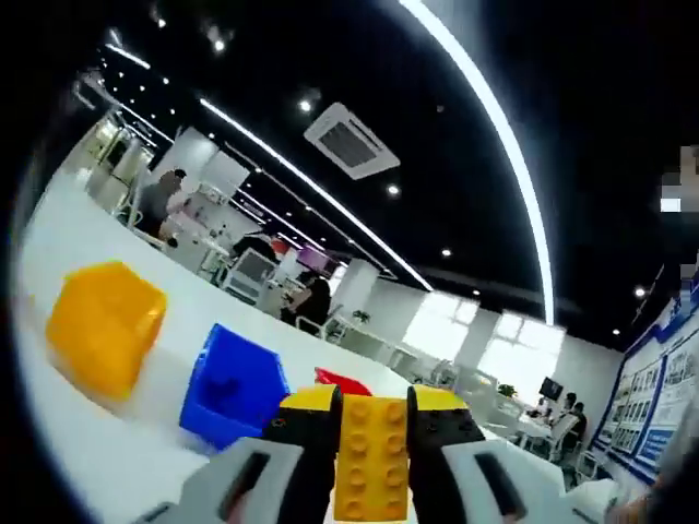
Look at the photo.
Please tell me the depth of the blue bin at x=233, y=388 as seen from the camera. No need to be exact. approx. 0.25 meters
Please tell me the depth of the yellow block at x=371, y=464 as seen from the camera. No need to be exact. approx. 0.08 meters
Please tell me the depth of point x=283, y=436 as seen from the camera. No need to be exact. approx. 0.06 meters
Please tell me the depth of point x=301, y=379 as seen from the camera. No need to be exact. approx. 0.48 meters
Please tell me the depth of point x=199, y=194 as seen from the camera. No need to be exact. approx. 2.72 meters
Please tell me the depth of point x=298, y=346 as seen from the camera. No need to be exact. approx. 0.73 meters
